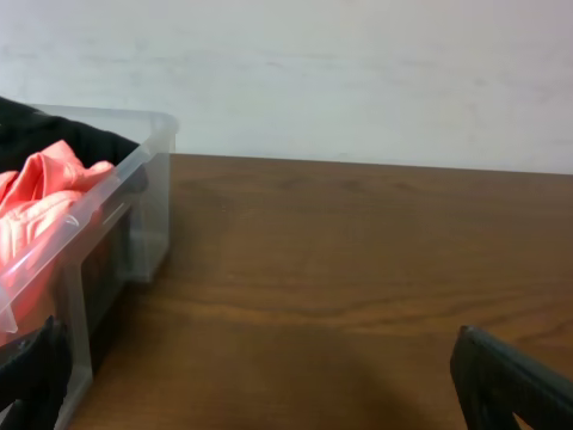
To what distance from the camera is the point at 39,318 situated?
18.8cm

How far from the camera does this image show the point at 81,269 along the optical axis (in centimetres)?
23.8

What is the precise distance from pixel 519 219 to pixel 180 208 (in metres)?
0.42

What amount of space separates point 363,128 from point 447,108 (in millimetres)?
124

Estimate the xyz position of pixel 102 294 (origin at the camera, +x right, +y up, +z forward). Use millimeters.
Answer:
(-145, -62, 294)

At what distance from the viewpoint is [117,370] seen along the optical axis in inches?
10.75

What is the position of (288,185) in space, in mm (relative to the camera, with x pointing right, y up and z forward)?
(1, 41, 541)

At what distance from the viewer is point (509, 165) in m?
0.64

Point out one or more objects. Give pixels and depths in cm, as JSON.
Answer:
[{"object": "white wall", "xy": [361, 72], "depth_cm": 56.4}]

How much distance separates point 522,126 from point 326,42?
32.4 centimetres

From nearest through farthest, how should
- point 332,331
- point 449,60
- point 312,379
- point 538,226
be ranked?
point 312,379 → point 332,331 → point 538,226 → point 449,60

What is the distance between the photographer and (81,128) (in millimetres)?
308

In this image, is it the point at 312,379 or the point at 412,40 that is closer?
the point at 312,379

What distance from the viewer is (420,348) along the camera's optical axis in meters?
0.32

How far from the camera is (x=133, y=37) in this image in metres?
0.54

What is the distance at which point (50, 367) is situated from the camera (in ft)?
0.28

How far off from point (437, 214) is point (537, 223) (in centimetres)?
12.0

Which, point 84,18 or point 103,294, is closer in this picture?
point 103,294
